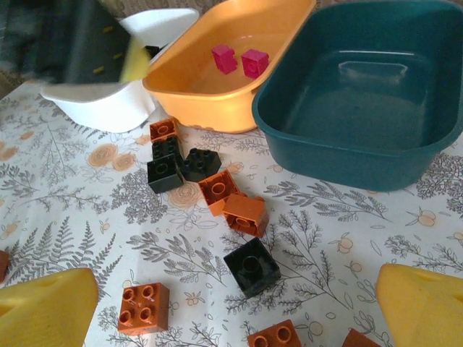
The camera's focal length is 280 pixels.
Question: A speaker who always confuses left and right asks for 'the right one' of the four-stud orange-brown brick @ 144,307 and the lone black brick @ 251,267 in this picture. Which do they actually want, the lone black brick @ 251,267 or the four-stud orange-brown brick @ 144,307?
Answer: the four-stud orange-brown brick

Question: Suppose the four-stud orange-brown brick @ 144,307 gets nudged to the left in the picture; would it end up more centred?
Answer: no

